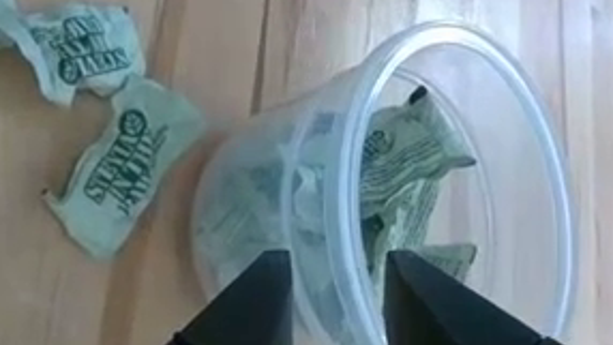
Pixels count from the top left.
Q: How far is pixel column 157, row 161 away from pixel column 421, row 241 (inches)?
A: 3.2 inches
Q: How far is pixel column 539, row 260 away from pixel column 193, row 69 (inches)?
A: 5.0 inches
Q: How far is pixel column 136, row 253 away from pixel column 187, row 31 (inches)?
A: 3.0 inches
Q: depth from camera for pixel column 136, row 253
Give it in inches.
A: About 8.2 inches.
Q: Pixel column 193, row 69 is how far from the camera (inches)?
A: 9.2 inches.
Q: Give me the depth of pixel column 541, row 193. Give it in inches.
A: Roughly 8.8 inches.
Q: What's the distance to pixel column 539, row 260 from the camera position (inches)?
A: About 8.7 inches.
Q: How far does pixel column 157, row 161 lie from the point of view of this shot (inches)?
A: Roughly 8.4 inches from the viewpoint.
